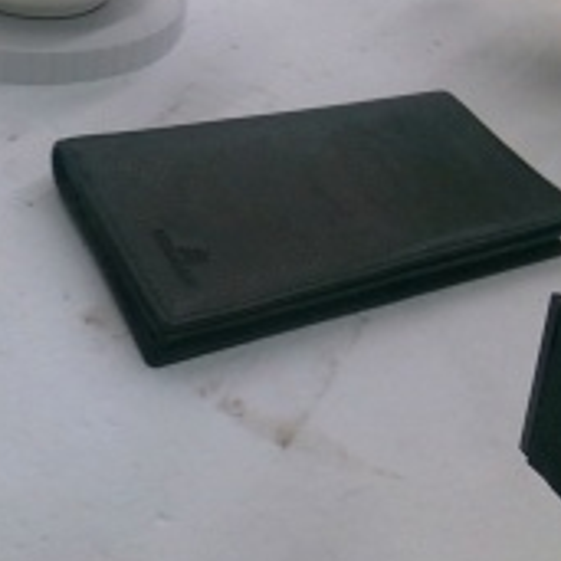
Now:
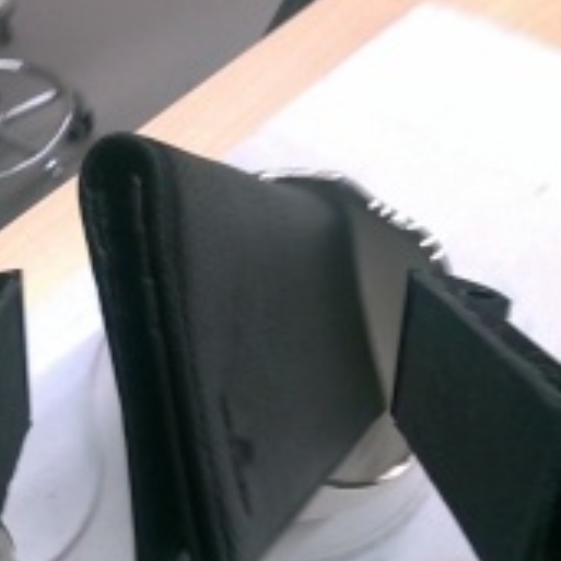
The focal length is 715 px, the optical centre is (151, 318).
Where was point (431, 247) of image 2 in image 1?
out of view
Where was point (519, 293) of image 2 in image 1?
out of view
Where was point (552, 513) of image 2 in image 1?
on the gripper
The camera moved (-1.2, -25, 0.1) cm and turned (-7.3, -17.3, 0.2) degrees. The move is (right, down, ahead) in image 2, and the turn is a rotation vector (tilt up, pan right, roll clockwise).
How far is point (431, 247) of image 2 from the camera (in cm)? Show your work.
In image 1: out of view, so can't triangulate
Estimated depth ≈ 27.7 cm
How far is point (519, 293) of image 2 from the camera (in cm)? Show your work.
In image 1: out of view, so can't triangulate
Estimated depth ≈ 36.6 cm
